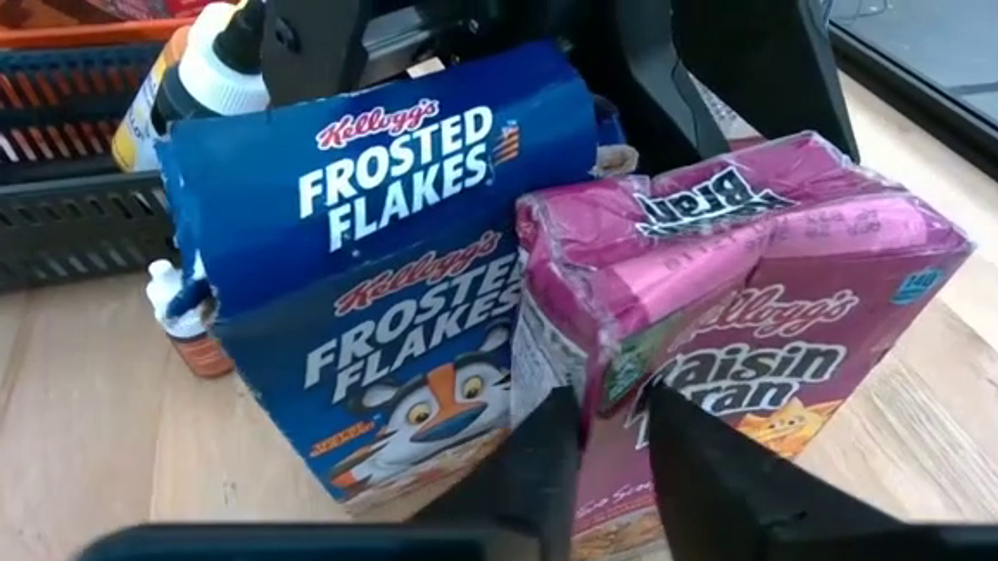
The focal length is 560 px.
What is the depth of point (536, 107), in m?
0.095
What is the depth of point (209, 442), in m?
0.191
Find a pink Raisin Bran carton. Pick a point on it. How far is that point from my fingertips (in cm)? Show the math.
Where the fingertips would meet: at (609, 409), depth: about 10.9 cm
Pink Raisin Bran carton: at (734, 277), depth: about 9.2 cm
Forward = object depth - fingertip depth = 9.2 - 10.9 = -1.7 cm
Right of the fingertips: about 1.9 cm
Down from the fingertips: about -2.5 cm
Distance = sqrt(forward^2 + right^2 + down^2) = sqrt((-1.7)^2 + 1.9^2 + (-2.5)^2) = 3.6 cm
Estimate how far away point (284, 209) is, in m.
0.084
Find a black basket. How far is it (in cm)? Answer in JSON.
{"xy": [87, 226], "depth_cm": 20.8}
